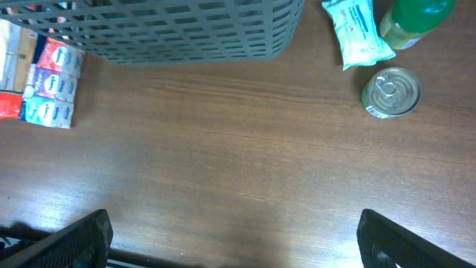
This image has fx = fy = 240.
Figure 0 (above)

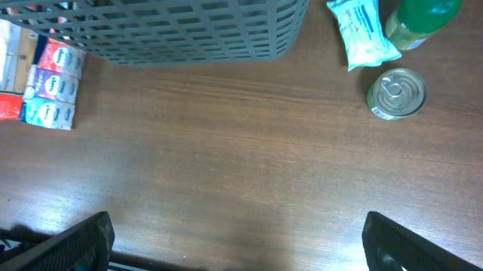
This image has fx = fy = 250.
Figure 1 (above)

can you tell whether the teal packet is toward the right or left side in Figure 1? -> Right
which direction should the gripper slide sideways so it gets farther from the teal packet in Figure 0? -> Left
